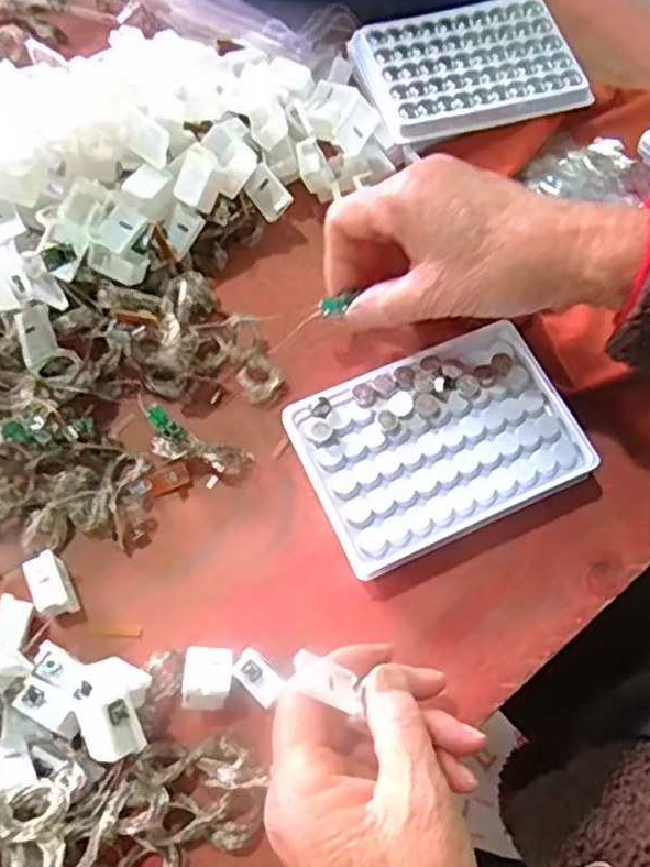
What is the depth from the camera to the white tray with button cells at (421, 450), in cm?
36.3
